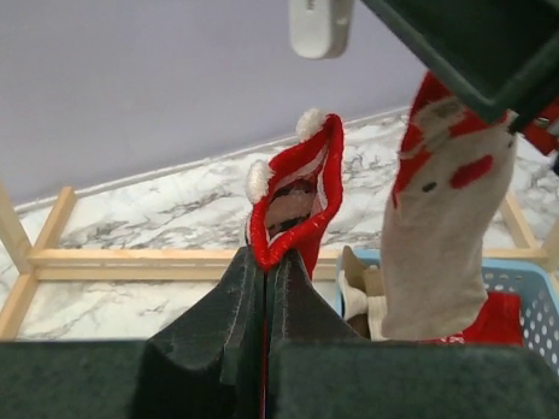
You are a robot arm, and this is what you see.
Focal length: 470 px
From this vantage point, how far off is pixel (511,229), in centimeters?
60.7 cm
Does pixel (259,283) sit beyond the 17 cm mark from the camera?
no
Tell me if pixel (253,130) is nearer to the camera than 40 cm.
no
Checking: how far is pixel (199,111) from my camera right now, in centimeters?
66.8 cm
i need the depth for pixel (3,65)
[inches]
20.5 in
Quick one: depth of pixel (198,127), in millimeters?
686 mm
